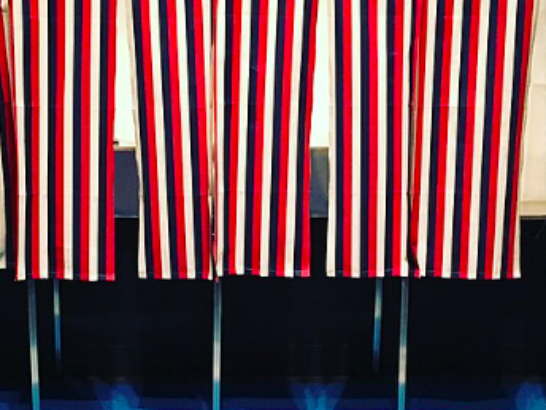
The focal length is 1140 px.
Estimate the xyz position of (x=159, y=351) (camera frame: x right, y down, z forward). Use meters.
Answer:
(-0.52, 0.67, 5.14)

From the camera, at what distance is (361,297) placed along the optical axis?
5148 mm

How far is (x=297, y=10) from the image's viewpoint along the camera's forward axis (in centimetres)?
424

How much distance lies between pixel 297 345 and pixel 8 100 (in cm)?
175

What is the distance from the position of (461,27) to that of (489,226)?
76 cm

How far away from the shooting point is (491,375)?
17.0 feet

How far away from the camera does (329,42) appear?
4.27m

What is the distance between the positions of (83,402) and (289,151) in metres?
1.44

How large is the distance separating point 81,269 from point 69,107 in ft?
2.04

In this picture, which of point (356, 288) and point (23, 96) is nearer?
point (23, 96)

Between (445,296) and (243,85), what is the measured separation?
1546mm

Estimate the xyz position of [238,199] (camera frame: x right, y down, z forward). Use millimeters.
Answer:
(-130, -21, 4347)

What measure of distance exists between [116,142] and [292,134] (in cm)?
87

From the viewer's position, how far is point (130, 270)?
5085mm

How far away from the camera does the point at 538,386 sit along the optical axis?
5.05 metres

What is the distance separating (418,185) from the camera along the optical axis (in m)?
4.36

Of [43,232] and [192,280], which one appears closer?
[43,232]

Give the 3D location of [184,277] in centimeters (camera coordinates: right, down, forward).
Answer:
(-34, 28, 438)

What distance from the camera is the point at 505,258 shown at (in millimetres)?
4416

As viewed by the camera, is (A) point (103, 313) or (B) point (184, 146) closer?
(B) point (184, 146)

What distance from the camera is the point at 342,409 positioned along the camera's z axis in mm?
4732
